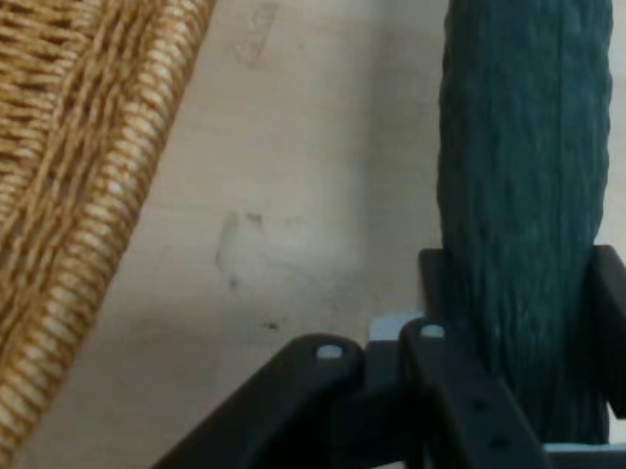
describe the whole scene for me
A dark green cucumber sits between the black fingers of a gripper on the right side of the view. On the left is the edge of a tan woven wicker item, probably a basket. The surface beneath is pale, with a few dark scuffs and marks.

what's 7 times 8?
56

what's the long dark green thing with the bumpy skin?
a cucumber

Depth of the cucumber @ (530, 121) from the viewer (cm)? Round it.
18 centimeters

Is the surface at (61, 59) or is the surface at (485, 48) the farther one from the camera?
The surface at (61, 59)

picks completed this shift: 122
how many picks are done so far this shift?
122 picks have been completed this shift.

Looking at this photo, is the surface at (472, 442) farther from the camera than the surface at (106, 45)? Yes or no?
No

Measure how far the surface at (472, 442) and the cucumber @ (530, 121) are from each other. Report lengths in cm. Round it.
8 centimeters

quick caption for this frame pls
A black gripper has its fingers around a cucumber above a pale surface, next to a woven wicker item.

